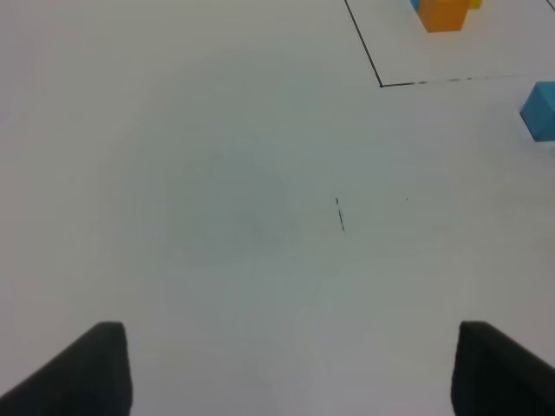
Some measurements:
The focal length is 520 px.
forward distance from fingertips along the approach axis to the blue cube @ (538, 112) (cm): 38.0
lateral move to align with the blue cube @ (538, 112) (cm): 23.4 right
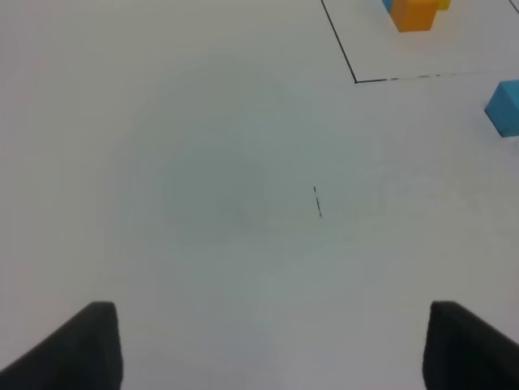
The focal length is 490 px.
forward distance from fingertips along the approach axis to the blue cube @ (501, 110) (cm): 38.0
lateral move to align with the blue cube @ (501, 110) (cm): 23.3 right
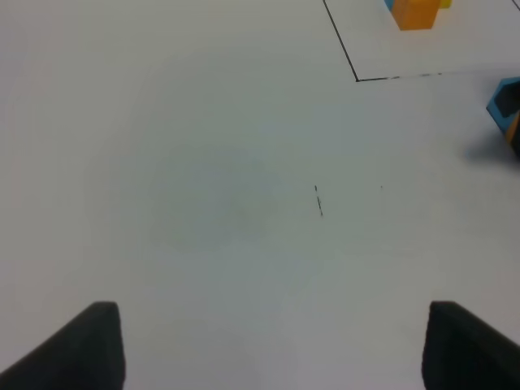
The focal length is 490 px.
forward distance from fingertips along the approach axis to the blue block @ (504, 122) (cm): 37.7
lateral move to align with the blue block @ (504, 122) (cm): 23.6 right
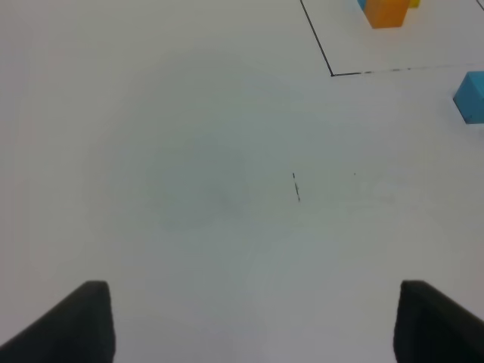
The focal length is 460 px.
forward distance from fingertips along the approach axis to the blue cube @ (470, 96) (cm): 37.9
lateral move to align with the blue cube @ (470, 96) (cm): 23.3 right
